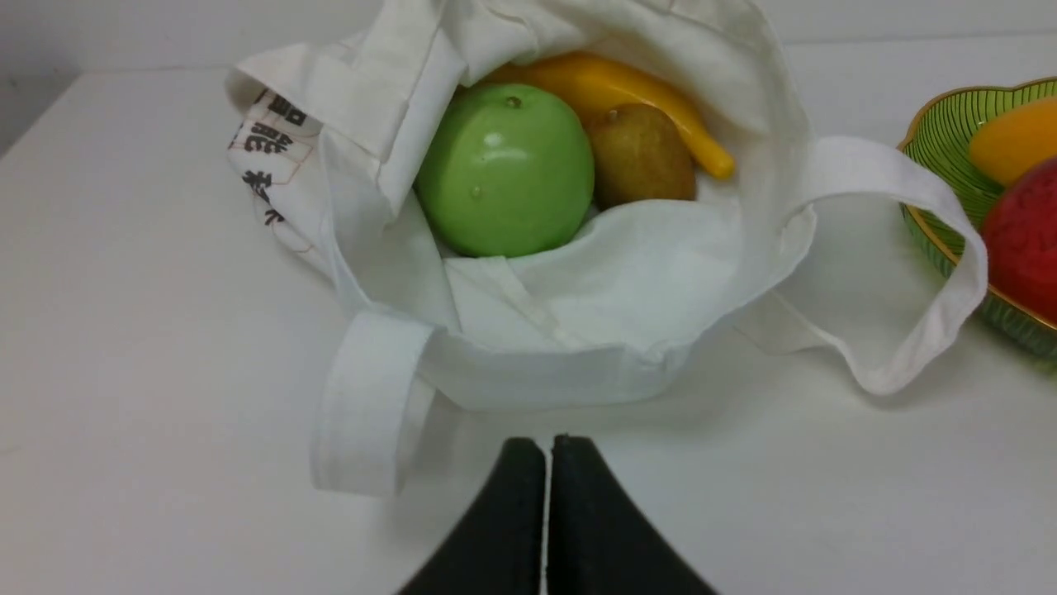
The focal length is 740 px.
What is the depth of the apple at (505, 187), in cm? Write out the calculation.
Physical size ≈ 7.4 cm
Edge pixels: (505, 84), (505, 256)
Size in pixels = 256 - 84 = 172 px
Depth = focal length · physical size / size in pixels = 740 · 7.4 / 172 = 31.8 cm
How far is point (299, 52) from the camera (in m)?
0.299
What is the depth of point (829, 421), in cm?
29.4
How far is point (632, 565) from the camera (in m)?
0.079
